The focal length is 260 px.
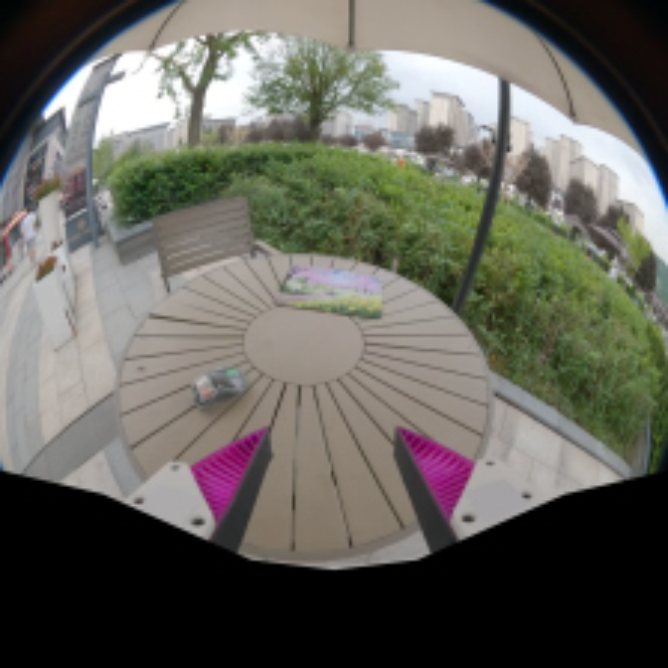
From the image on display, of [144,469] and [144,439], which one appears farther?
[144,439]

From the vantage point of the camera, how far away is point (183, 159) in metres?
2.419

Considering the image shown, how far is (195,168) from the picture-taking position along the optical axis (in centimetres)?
263.4

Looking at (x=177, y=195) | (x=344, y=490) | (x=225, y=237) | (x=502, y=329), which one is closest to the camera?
(x=344, y=490)

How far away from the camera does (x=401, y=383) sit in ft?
1.543

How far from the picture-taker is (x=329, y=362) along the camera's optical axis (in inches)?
19.50

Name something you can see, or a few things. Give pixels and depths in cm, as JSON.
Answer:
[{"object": "flat mat", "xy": [335, 287], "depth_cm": 70.2}, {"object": "slatted chair", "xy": [207, 237], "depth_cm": 107.8}, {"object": "mouse", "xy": [225, 383], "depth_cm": 40.2}]

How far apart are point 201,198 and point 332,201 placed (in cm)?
213.4

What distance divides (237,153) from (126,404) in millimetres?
4032

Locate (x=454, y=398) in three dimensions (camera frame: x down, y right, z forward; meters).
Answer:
(0.124, 0.229, 0.448)

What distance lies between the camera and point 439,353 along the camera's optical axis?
1.773 feet

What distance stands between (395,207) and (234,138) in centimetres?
433.8

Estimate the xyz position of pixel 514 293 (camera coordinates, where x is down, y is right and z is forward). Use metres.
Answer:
(-0.266, 1.220, 1.445)

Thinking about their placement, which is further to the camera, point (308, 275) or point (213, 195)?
point (213, 195)

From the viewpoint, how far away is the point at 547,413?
129.2 cm

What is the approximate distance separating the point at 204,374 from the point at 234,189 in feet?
9.768

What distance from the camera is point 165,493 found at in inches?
2.72

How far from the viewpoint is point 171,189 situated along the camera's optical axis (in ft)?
8.348
